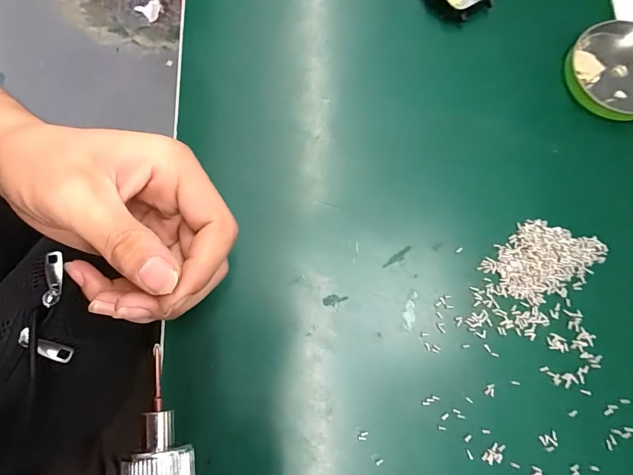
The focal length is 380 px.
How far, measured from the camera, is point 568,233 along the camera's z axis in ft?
0.785

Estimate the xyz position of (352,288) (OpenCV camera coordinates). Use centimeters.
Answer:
(2.0, 3.1, 22.5)

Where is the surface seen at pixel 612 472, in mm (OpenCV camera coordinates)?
(155, 125, 211)

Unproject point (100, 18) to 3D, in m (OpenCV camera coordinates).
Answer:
(-0.613, -0.619, 1.026)

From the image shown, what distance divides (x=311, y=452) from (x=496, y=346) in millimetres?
119

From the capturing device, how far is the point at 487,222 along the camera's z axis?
237mm

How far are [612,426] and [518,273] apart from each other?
0.093 meters

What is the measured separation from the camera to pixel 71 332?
26.0cm

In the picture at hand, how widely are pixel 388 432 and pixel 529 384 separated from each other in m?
0.083

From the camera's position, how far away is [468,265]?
23.2 centimetres

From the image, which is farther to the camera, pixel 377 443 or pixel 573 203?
pixel 573 203

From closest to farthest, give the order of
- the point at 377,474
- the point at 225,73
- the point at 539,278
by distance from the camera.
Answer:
the point at 377,474 → the point at 539,278 → the point at 225,73

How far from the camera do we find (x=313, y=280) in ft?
0.731

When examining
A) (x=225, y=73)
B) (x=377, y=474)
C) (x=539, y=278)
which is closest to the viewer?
(x=377, y=474)

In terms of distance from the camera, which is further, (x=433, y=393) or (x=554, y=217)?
(x=554, y=217)

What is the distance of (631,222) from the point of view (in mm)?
248

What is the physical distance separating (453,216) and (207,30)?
0.208 metres

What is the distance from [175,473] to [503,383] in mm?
185

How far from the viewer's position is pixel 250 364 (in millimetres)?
212

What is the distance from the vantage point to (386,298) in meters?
0.224

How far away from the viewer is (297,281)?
222 mm

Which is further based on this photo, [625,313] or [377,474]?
[625,313]

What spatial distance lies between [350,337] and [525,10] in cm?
25.7
